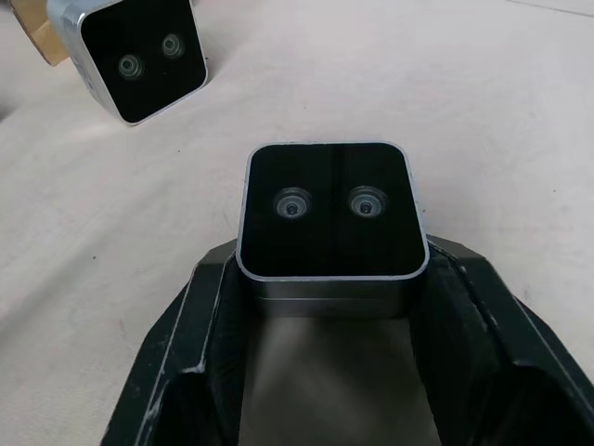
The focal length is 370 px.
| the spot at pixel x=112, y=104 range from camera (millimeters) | 136 |
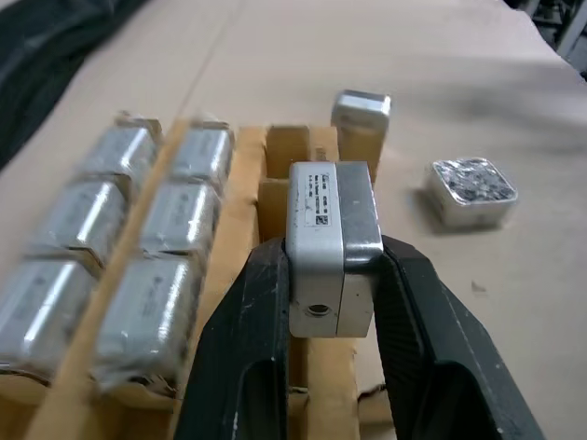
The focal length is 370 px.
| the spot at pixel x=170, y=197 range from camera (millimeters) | 165 |
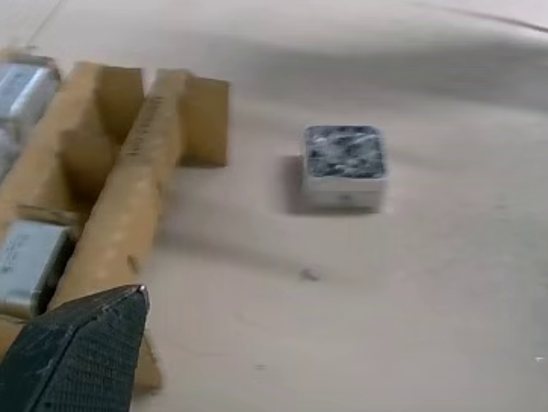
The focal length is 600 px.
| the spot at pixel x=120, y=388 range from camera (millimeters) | 89 |
